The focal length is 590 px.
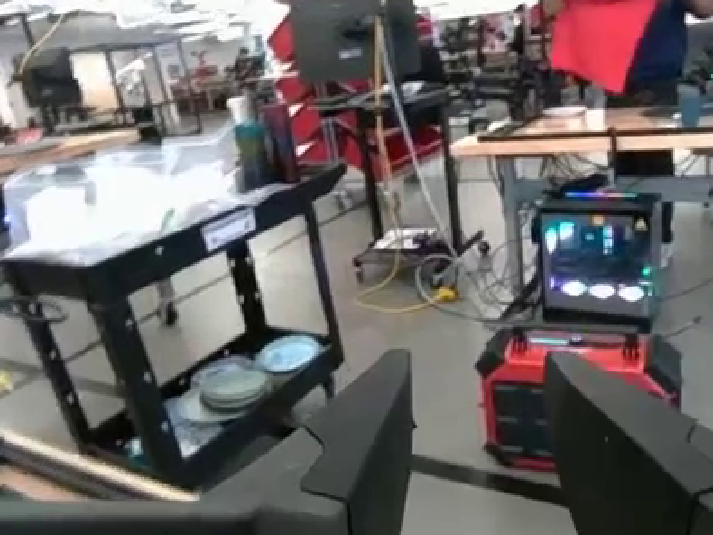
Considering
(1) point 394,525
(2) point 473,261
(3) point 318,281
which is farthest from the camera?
(2) point 473,261

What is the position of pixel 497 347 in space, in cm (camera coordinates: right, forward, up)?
(40.5, 163.9, -22.9)

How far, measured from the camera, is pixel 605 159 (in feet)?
8.11

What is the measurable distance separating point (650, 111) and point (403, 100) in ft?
3.77

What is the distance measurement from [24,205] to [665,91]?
7.710ft

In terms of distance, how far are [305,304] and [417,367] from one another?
2.905 ft

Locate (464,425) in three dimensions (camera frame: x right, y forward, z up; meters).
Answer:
(0.373, 1.965, -0.539)

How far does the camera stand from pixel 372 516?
6.6 cm

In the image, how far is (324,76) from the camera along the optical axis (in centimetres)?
310.8

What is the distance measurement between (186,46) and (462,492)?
4.66 m

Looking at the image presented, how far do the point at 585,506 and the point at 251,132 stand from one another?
1.83 m

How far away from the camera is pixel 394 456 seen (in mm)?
80

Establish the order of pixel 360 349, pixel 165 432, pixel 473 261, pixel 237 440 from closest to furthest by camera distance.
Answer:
pixel 165 432, pixel 237 440, pixel 360 349, pixel 473 261

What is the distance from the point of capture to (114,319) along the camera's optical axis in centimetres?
150.1

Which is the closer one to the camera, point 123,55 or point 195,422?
point 195,422

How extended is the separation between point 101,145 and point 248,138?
1.22 m

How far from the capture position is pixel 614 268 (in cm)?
236.7

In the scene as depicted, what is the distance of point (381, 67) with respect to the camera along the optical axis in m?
2.92

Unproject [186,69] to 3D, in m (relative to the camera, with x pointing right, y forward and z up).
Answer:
(-1.388, 5.097, 1.645)

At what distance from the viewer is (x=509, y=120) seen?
8.746 feet

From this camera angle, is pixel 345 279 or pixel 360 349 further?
pixel 345 279

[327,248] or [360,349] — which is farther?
[327,248]

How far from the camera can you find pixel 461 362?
2371mm
